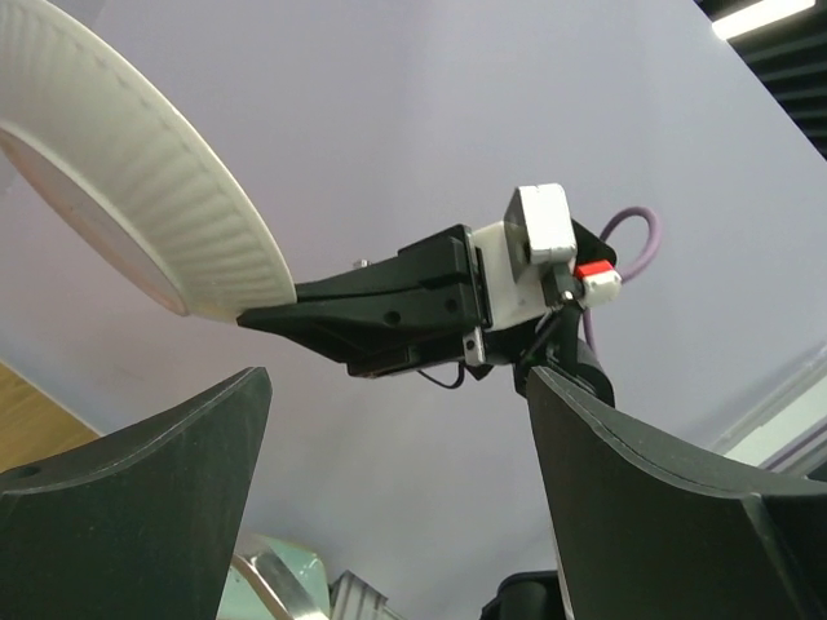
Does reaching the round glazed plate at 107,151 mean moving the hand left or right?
left

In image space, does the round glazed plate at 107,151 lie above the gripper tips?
yes

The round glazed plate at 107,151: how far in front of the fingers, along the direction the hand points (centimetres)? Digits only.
10.0

